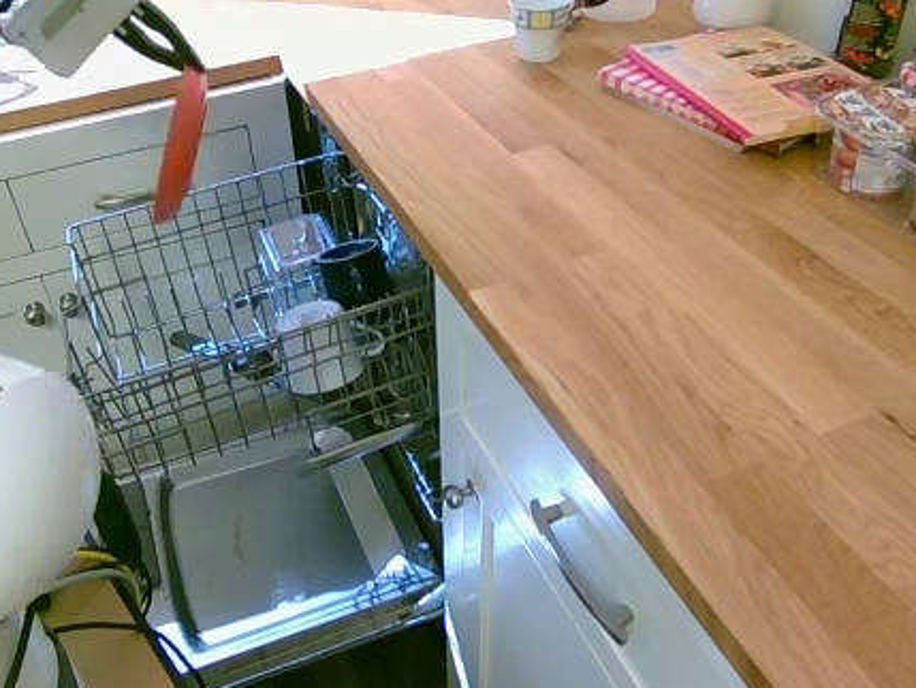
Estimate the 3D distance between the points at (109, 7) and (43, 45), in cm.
8.2
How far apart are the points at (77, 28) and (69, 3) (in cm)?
2.6
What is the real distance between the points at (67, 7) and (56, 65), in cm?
6.4
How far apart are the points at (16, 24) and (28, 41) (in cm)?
2.0
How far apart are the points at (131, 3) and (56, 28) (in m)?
0.083
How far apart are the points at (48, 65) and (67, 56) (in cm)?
2.3
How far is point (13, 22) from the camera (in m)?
0.850
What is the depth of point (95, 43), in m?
0.861
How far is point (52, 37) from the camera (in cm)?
85.1
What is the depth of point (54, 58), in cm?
86.3
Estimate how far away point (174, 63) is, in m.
0.892
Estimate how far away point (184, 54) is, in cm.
88.8
